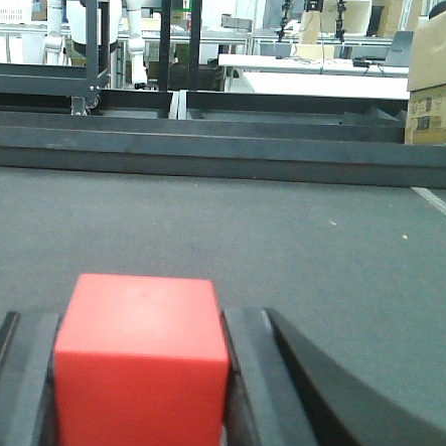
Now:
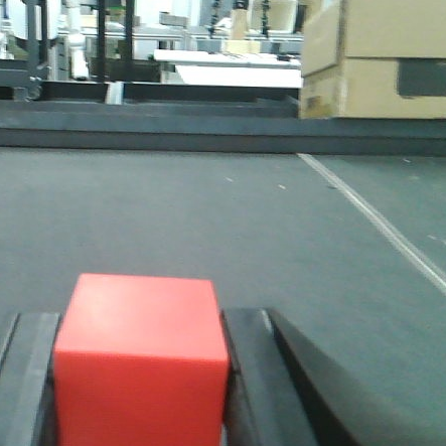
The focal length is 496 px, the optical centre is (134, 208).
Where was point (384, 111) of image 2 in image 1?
out of view
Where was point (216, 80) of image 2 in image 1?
[290, 88]
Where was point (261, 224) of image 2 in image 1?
[387, 292]
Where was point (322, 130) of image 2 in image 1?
[445, 159]
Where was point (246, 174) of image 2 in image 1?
[351, 215]
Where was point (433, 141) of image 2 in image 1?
out of view
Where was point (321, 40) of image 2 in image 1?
[442, 49]
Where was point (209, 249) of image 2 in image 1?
[325, 332]
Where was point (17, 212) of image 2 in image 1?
[73, 262]
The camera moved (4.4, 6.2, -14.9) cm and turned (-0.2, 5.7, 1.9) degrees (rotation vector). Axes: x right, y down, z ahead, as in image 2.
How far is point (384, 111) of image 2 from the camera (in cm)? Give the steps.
Match in image 1: out of view, so can't triangulate
Depth by eye ≈ 101.9 cm
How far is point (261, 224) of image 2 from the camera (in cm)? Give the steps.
Match in image 1: (387, 292)
Lens distortion: small
Without the rotation = (387, 292) rotated by (0.2, -5.7, -1.9) degrees = (330, 279)
Shift in x = 330 - 261 = 69 px
Pixels from centre = 330 - 134 = 196 px
Depth = (focal length * move right - pixels from centre * move ahead) / shift = (496 * 4.4 - 196 * (-14.9)) / 69 = (2182.4 - (-2920.4)) / 69 = 5102.8 / 69 = 74.0 cm
